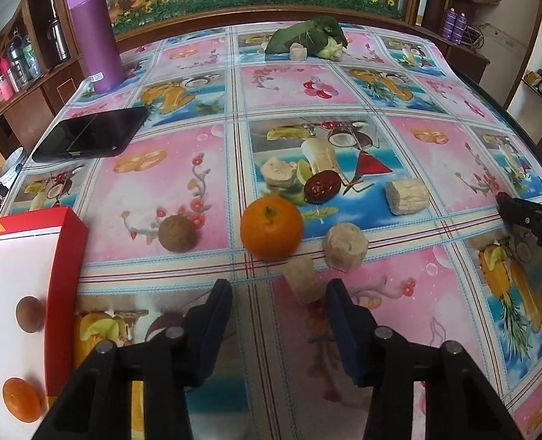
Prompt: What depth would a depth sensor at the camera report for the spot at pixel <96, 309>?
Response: About 0.122 meters

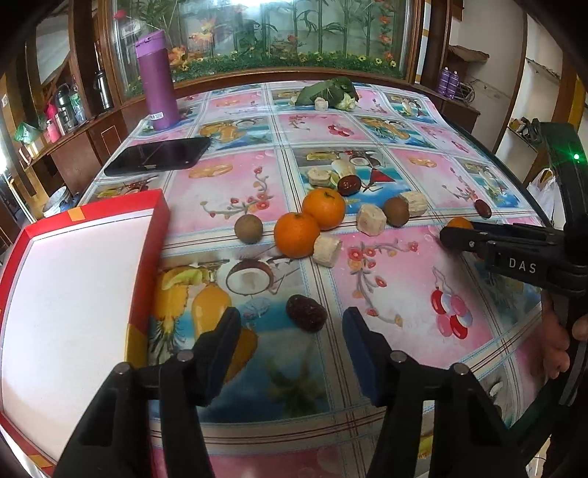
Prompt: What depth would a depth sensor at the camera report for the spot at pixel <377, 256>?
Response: About 0.171 meters

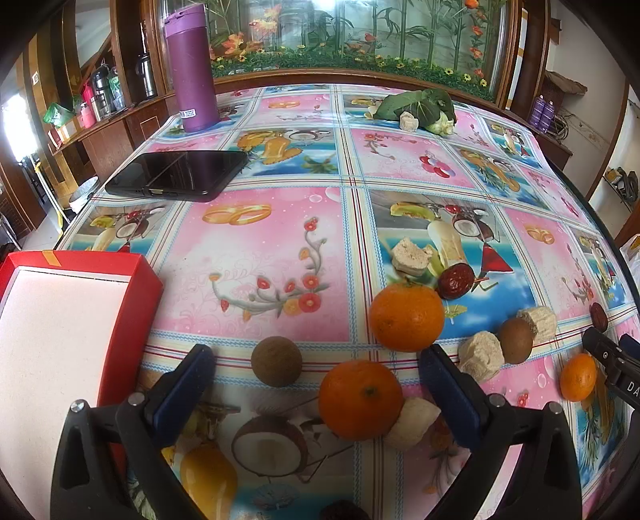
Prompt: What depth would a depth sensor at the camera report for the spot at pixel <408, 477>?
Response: About 0.076 meters

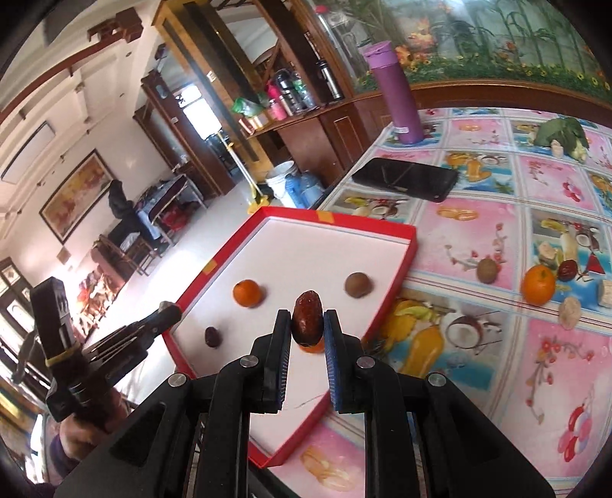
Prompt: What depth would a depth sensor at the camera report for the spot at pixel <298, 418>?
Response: About 0.167 meters

